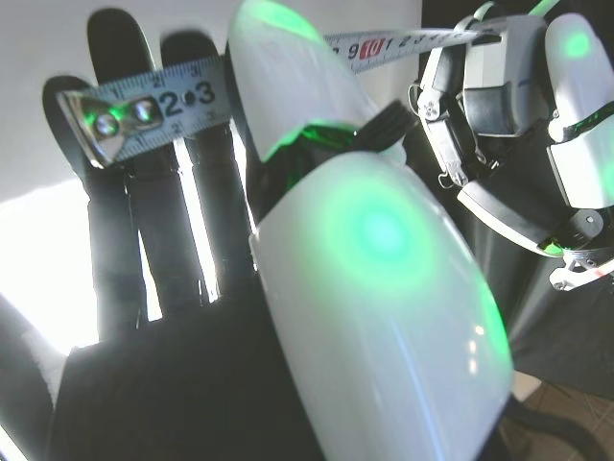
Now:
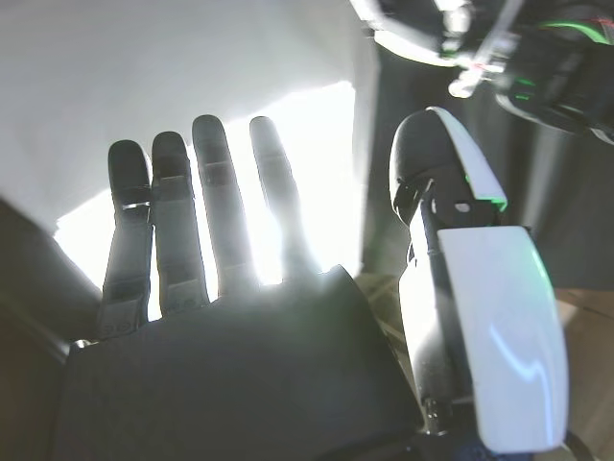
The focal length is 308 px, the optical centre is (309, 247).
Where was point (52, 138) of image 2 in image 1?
out of view
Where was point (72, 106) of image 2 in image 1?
[8, 72]
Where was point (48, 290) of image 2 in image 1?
out of view
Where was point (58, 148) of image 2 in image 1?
out of view
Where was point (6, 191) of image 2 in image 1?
out of view
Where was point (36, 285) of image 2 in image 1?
out of view
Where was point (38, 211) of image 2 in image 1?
out of view
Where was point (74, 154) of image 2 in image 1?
out of view
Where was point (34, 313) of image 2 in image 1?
out of view
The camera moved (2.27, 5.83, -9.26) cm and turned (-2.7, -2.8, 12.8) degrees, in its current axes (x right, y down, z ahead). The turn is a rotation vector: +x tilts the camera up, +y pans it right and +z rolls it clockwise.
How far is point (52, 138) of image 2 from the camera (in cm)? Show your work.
Match in image 1: out of view, so can't triangulate
Depth: about 27.5 cm
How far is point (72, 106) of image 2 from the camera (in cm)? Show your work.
Match in image 1: (8, 72)
Lens distortion: too large to triangulate
Depth: about 27.5 cm
